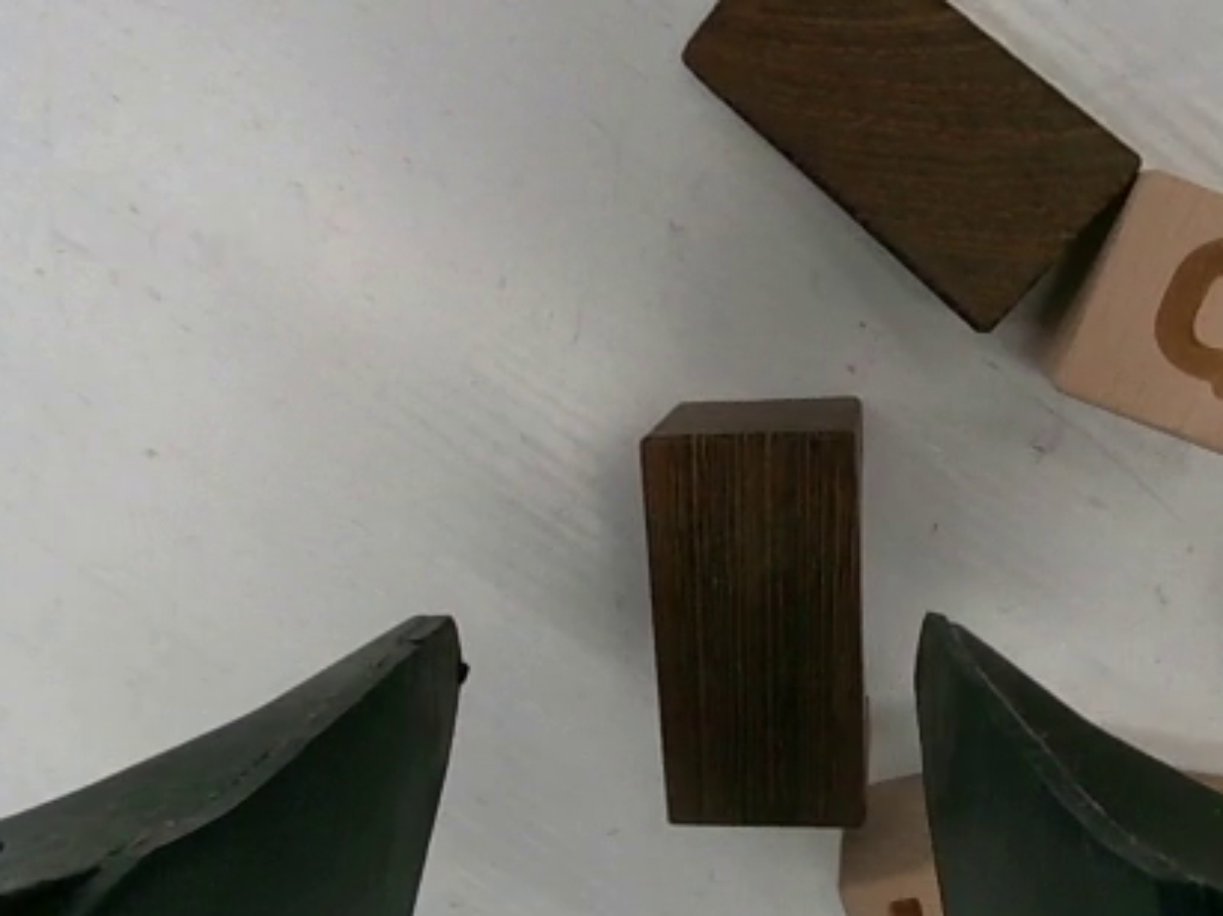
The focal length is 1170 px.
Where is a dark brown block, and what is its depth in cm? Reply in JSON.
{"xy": [965, 165], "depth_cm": 15.5}
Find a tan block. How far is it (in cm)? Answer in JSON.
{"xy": [1203, 319], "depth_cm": 14.7}
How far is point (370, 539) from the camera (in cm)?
20.2
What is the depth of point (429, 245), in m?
0.187
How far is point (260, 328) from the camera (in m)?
0.195
